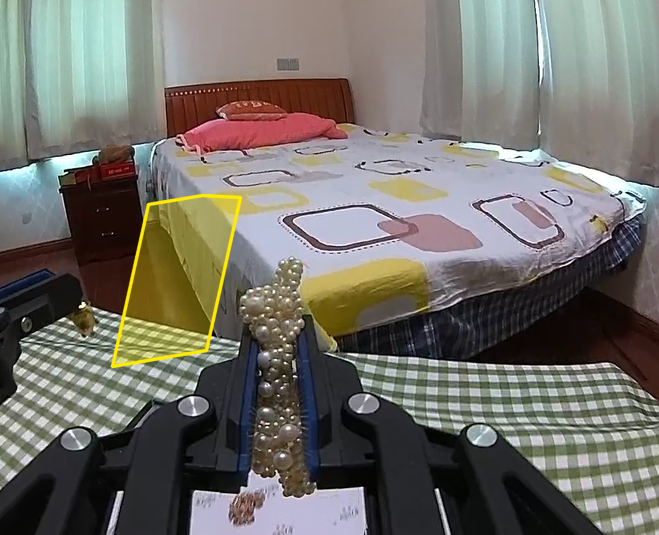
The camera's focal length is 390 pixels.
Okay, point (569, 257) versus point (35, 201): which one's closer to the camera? point (569, 257)
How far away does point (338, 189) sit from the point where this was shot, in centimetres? 104
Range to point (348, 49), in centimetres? 263
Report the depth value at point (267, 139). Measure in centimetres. 200
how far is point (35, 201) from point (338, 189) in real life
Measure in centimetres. 211
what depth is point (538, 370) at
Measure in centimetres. 49
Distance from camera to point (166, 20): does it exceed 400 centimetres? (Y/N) N
